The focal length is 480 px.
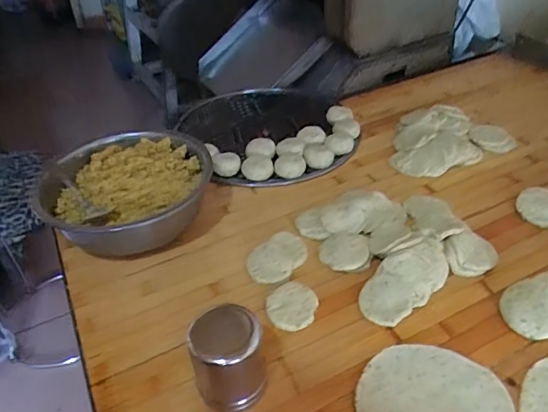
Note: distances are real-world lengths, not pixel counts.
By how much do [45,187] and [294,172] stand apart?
0.36 metres

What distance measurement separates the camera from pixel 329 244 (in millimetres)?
611

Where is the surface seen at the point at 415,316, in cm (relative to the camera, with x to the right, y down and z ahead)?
(15.3, 11.9, 51.9)

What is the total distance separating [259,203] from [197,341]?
298 millimetres

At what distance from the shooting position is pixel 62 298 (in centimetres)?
147.2

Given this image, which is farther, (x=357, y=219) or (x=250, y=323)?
(x=357, y=219)

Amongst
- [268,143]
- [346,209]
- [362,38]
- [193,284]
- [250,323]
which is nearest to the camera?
[250,323]

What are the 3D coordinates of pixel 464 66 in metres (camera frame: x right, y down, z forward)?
(0.396, -0.289, 1.001)

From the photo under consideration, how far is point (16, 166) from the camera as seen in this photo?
119.3cm

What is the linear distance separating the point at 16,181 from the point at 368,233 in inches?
34.95

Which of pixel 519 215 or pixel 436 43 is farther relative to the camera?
pixel 436 43

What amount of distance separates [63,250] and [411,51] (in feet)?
2.49

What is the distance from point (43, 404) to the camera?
116.3 cm

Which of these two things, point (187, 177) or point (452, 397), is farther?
point (187, 177)

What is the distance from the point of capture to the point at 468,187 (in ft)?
2.27

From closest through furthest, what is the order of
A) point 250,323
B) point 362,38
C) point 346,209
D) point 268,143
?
point 250,323
point 346,209
point 268,143
point 362,38

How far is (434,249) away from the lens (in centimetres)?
57.0

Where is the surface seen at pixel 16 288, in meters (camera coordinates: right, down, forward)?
(-0.810, 0.258, 1.512)

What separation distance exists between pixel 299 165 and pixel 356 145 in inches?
4.92

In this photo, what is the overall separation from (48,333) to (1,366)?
0.18m

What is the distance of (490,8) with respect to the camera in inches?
42.98

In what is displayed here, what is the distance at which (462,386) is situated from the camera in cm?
45.3

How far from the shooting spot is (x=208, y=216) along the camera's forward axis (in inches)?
27.07
